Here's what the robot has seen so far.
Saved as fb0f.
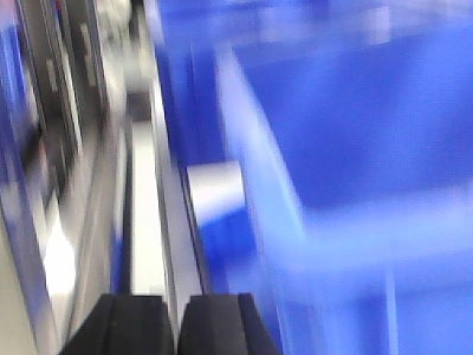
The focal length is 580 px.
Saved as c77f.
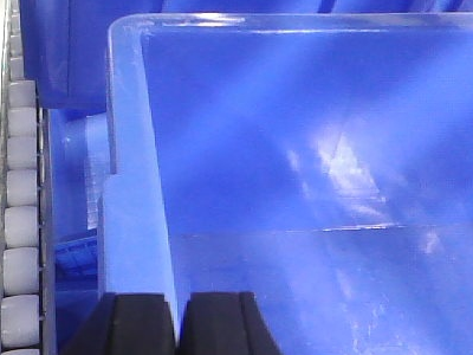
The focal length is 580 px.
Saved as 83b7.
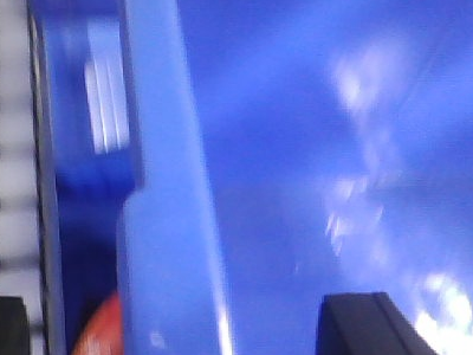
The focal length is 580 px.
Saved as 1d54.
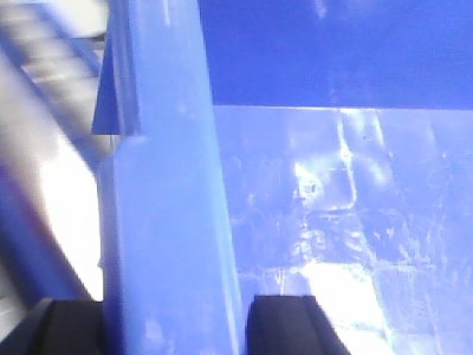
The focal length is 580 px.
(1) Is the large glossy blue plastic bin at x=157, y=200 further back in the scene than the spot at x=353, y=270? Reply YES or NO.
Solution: NO
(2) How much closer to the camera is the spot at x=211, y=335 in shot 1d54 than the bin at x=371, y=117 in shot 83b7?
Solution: 25.0 cm
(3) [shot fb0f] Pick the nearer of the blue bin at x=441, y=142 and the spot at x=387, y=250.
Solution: the spot at x=387, y=250
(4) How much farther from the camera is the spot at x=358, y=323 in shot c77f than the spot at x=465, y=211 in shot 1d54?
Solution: 5.6 cm
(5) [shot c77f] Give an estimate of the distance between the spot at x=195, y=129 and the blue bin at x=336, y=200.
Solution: approximately 13.3 cm
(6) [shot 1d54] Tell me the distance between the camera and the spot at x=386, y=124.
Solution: approximately 35.3 cm
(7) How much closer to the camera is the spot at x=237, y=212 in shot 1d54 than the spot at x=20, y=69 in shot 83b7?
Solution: 8.4 cm
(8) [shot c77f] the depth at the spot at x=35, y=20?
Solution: approximately 42.0 cm
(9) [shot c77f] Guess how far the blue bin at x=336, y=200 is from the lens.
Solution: approximately 43.1 cm
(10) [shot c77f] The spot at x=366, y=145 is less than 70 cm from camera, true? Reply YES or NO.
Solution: YES
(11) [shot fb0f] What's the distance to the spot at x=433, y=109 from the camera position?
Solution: approximately 57.8 cm
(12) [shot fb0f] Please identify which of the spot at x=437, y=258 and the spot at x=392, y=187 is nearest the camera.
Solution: the spot at x=437, y=258
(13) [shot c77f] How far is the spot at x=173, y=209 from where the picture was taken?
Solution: approximately 39.8 cm
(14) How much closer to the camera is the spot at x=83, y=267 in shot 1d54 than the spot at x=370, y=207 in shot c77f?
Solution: 9.7 cm
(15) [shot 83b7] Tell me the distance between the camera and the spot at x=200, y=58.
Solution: approximately 26.4 cm
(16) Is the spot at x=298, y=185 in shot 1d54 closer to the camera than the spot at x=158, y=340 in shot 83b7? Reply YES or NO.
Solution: NO
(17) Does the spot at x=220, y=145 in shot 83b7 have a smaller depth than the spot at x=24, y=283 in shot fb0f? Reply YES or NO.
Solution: NO
